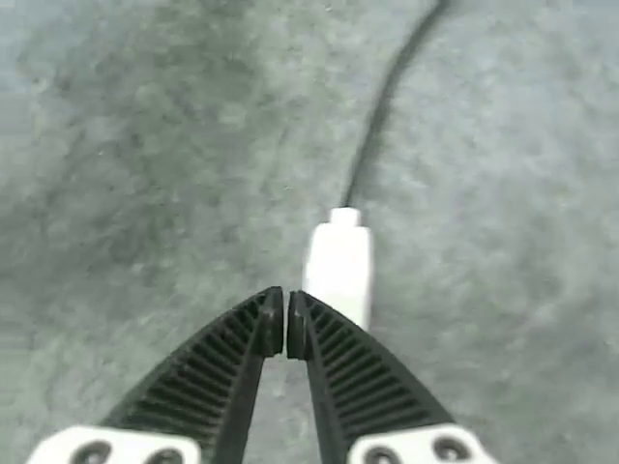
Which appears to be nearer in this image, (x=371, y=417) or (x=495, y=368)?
(x=371, y=417)

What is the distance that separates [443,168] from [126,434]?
154 millimetres

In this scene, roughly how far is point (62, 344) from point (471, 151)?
184 mm

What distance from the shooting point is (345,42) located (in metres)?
0.19

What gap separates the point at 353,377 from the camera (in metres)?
0.10

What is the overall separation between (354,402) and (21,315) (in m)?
0.15

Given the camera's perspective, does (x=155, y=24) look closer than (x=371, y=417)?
No

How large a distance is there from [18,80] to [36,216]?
0.06 m

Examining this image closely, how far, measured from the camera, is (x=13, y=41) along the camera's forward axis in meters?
0.18

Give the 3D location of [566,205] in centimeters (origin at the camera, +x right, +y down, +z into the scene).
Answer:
(10.6, -1.2, 18.8)

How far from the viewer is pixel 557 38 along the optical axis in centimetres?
19.4

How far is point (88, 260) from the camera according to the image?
174mm

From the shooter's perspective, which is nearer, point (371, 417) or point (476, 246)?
point (371, 417)

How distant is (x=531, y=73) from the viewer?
192 mm

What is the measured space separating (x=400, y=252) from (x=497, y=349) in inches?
2.25

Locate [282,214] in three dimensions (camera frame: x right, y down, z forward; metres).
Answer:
(-0.015, -0.008, 0.181)

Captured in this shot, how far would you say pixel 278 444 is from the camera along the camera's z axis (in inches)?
6.90

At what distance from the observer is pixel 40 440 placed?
16.9 cm

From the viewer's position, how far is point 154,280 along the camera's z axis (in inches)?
6.91

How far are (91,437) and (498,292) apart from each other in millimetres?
160

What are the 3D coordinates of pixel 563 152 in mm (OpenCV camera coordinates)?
(106, -35, 190)
